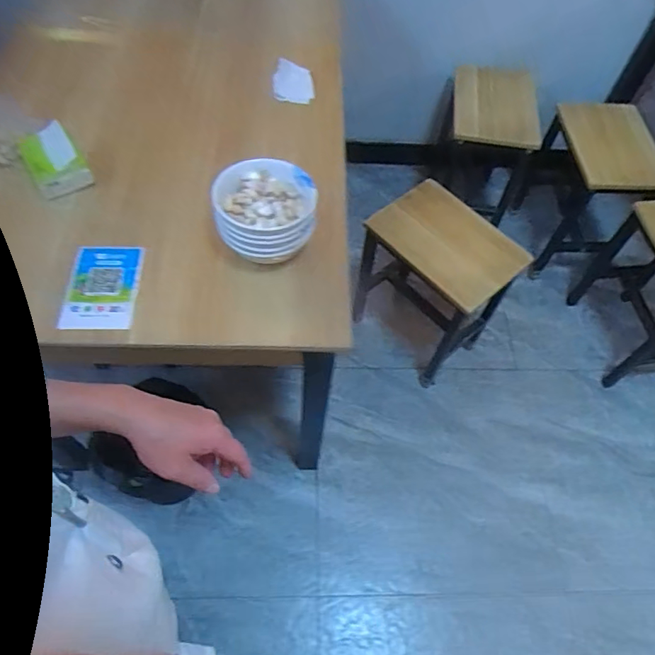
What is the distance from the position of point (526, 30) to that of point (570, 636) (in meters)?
1.67

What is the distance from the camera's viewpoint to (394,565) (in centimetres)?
126.5

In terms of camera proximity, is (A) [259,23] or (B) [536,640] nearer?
(B) [536,640]

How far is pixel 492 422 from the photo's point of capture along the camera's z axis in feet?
4.80

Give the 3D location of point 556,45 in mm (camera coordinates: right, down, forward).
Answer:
(712, -876, 1632)

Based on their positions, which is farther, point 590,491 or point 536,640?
point 590,491

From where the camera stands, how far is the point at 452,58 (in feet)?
5.56

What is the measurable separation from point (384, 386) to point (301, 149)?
71.3cm

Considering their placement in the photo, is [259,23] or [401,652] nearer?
[401,652]

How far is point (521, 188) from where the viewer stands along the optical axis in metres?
1.76

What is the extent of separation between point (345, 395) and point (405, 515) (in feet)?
1.16

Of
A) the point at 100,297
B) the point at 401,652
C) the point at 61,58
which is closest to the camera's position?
the point at 100,297

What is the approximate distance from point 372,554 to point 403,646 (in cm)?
20.5

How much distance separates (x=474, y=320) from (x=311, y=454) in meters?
0.57

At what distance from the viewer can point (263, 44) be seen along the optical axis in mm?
1434

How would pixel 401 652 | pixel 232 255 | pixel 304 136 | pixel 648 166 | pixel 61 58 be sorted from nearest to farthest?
pixel 232 255
pixel 304 136
pixel 401 652
pixel 648 166
pixel 61 58

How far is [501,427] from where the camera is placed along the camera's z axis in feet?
4.79

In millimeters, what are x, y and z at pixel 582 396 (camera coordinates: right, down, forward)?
(736, 201, 1504)

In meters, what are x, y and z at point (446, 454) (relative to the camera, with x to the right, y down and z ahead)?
(0.321, 0.342, 1.406)

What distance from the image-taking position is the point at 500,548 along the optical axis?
1.27m

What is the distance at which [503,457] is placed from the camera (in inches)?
55.76

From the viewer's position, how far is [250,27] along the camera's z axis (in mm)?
1378

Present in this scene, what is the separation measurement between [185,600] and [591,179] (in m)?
1.44
